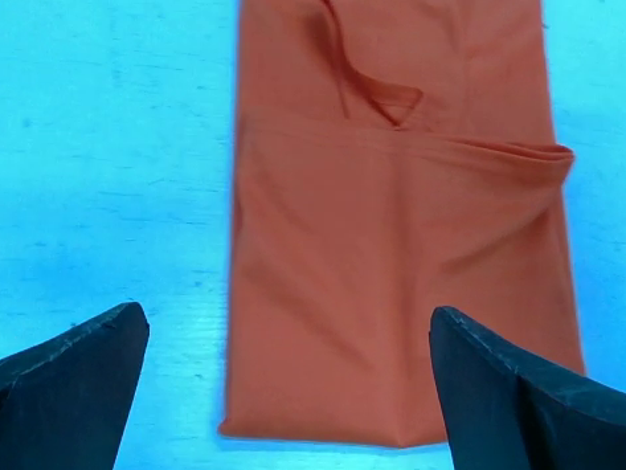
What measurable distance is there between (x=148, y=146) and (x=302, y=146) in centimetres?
10.0

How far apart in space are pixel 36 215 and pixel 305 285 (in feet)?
0.549

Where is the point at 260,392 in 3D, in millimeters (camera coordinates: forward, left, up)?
(288, 30, -89)

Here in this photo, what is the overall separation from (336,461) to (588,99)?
0.346 m

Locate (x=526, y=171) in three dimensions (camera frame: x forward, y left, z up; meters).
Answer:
(0.351, -0.142, 0.042)

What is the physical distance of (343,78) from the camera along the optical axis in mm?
373

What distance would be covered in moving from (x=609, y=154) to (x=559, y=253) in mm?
114

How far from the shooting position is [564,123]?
416 millimetres

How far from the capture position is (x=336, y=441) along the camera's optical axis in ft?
0.963

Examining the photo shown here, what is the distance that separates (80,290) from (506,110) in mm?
322

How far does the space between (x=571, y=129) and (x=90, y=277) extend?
0.369 metres

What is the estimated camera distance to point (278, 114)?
1.117 feet

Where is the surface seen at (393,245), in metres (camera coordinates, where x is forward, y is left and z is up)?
(0.329, -0.051, -0.007)

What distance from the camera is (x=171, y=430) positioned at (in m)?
0.286

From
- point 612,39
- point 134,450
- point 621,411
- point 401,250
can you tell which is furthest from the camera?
point 612,39

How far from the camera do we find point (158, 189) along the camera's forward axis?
0.330 metres

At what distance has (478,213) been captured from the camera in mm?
343

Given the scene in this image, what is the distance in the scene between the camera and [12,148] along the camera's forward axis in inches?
12.58

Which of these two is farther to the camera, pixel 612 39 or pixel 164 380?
pixel 612 39

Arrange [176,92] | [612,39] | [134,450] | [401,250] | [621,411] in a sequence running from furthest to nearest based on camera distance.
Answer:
[612,39] > [176,92] > [401,250] > [134,450] > [621,411]

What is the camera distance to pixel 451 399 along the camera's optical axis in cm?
12.6

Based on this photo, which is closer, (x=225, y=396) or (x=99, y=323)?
(x=99, y=323)
